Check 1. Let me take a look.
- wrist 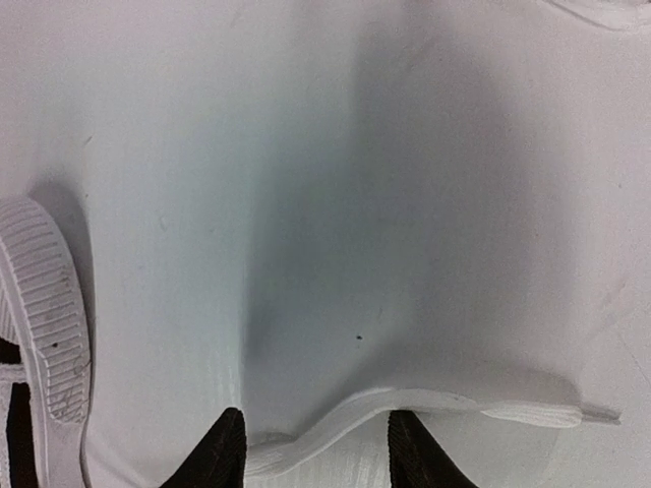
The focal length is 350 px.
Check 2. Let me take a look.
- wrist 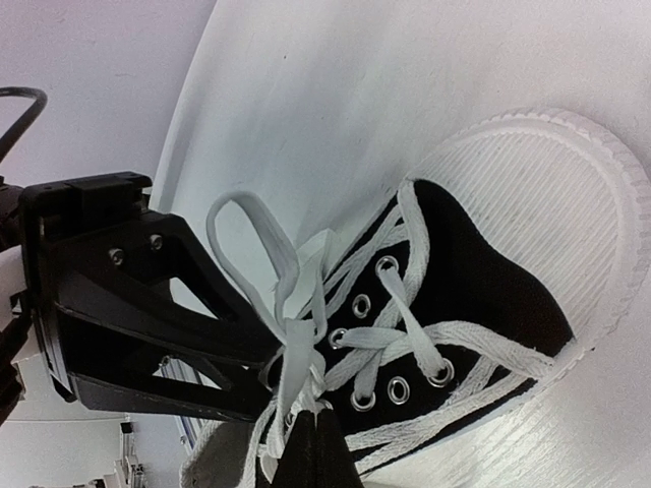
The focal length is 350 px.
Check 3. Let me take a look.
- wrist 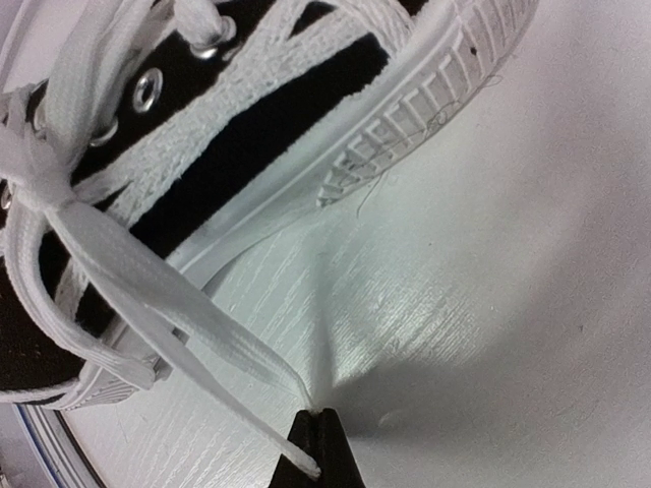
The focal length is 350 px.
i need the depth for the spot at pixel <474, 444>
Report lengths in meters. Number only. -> 0.077
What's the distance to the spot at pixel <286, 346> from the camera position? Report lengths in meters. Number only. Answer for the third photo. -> 0.101
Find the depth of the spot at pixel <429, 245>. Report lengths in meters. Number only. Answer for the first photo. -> 0.091
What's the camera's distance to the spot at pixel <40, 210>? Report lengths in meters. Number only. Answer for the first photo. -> 0.110
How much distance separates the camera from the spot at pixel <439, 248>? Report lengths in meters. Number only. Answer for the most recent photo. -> 0.082
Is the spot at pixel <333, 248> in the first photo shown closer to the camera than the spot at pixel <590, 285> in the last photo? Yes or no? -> No
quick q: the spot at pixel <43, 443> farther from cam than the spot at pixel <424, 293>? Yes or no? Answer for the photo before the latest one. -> Yes
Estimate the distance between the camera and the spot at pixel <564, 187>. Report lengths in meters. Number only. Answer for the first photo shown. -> 0.080
